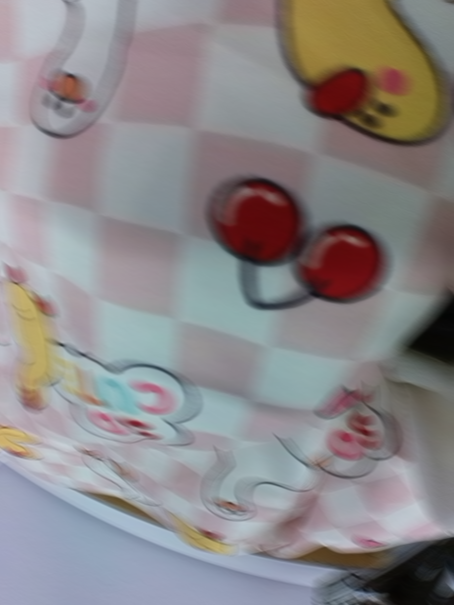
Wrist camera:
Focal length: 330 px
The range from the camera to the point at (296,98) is 3.8 centimeters.
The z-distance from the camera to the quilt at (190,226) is 5.2 centimeters.
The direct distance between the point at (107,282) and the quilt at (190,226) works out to 2.2 centimeters.
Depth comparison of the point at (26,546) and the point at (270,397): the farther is the point at (26,546).
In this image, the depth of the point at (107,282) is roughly 6.3 centimeters.
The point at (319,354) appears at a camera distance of 6.1 centimeters.
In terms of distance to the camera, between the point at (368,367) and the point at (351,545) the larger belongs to the point at (351,545).
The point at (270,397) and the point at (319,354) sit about 1.6 centimeters from each other.
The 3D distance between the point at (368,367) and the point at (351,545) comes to 10.2 centimeters.
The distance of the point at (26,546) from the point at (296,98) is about 69.8 centimeters.
